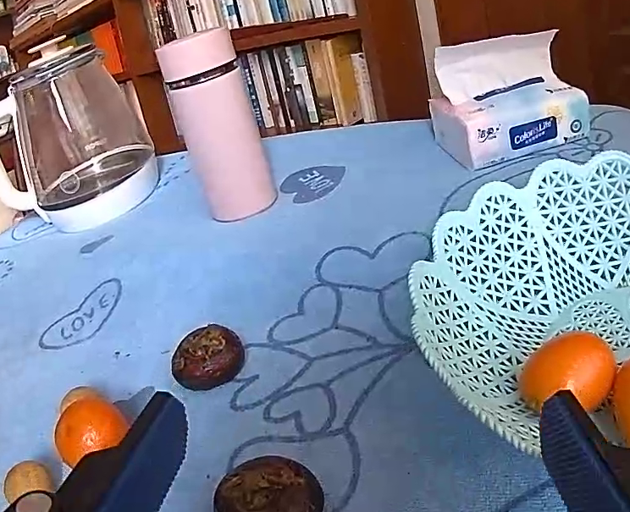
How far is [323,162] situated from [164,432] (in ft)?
1.42

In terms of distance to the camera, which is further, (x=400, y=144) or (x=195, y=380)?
(x=400, y=144)

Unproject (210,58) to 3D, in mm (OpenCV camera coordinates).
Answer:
(-85, -156, 387)

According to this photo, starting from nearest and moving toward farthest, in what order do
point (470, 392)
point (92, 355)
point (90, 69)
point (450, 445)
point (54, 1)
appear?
point (470, 392)
point (450, 445)
point (92, 355)
point (90, 69)
point (54, 1)

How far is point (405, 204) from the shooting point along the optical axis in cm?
39.2

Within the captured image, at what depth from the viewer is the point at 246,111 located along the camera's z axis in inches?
16.75

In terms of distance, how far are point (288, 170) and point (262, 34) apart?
0.81 metres

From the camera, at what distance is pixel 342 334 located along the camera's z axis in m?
0.28

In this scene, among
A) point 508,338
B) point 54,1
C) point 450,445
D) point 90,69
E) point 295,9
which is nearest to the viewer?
point 450,445

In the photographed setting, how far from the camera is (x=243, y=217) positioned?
44.9 cm

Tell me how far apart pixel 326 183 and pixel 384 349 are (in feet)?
0.79

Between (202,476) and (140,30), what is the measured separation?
1529 mm

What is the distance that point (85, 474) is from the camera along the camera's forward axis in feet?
0.27

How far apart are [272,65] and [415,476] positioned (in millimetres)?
1231

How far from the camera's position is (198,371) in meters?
0.26

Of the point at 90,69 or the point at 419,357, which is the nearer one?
the point at 419,357

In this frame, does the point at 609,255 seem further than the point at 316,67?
No

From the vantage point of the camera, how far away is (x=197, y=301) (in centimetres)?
34.8

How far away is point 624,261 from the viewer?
0.835 ft

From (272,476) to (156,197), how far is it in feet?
1.38

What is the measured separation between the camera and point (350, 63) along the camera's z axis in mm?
1121

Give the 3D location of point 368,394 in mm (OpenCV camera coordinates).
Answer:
(25, 66, 239)

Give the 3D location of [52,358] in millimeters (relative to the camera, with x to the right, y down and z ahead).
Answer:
(-186, 71, 330)
